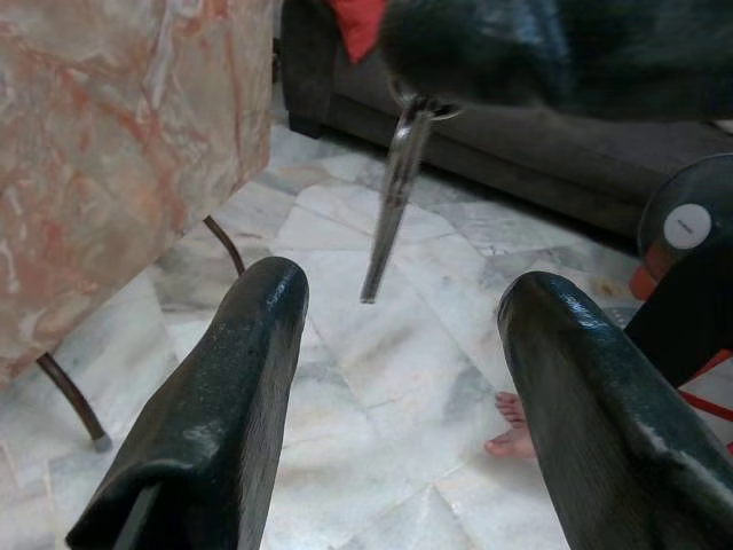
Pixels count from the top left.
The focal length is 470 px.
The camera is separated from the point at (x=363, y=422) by 939 millimetres.
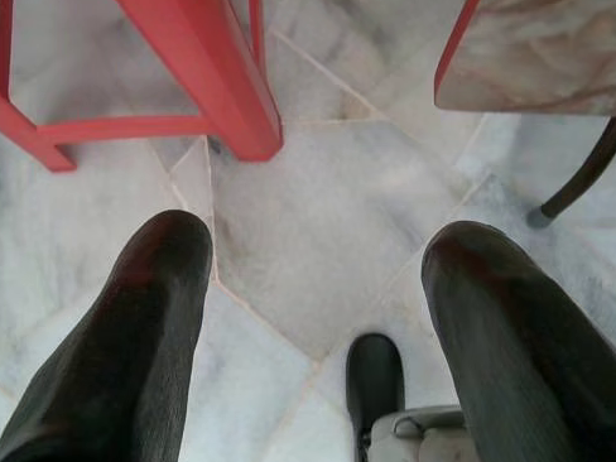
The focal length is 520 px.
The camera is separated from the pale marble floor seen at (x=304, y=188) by 680 millimetres.
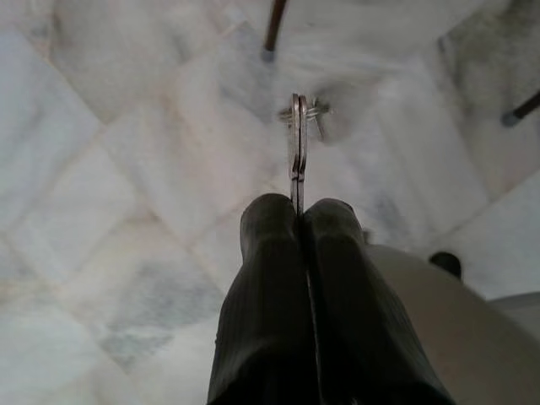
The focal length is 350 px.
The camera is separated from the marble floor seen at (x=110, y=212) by 650 millimetres.
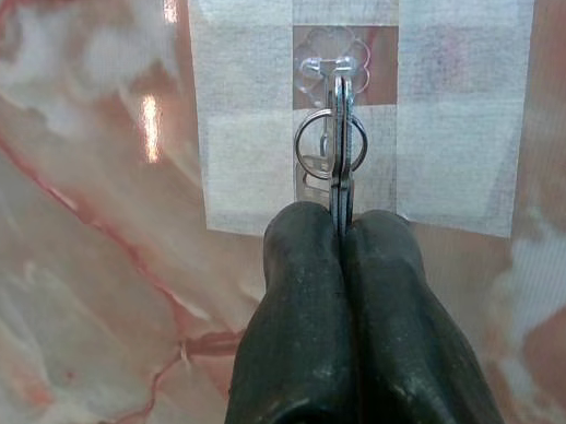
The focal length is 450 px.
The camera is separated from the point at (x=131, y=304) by 188 millimetres.
